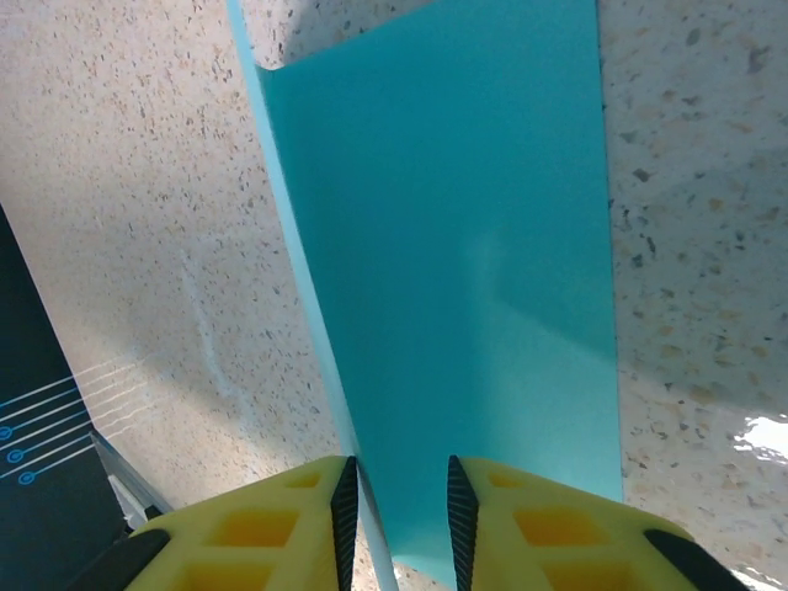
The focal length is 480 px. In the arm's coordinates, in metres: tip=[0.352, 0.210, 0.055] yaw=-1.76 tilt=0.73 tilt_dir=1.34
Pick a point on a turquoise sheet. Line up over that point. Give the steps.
Turquoise sheet: at (434, 147)
Where the gripper would land: (521, 377)
Gap right in the image ≈ -0.029 m
Gap up in the image ≈ 0.056 m
Image right, in the arm's axes = (cos(yaw), sin(yaw)) = (cos(-1.76), sin(-1.76)) = (-0.188, -0.982)
Image up, in the arm's axes = (-sin(yaw), cos(yaw)) = (0.982, -0.188)
Move = gap right × image right + gap up × image up = -0.029 × (-0.188, -0.982) + 0.056 × (0.982, -0.188) = (0.060, 0.018) m
New position = tip + move = (0.352, 0.210) + (0.060, 0.018) = (0.412, 0.228) m
Distance to move = √(0.060² + 0.018²) = 0.063 m
Lined up before the move (within 0.02 m)? 0.063 ≥ 0.02, so no
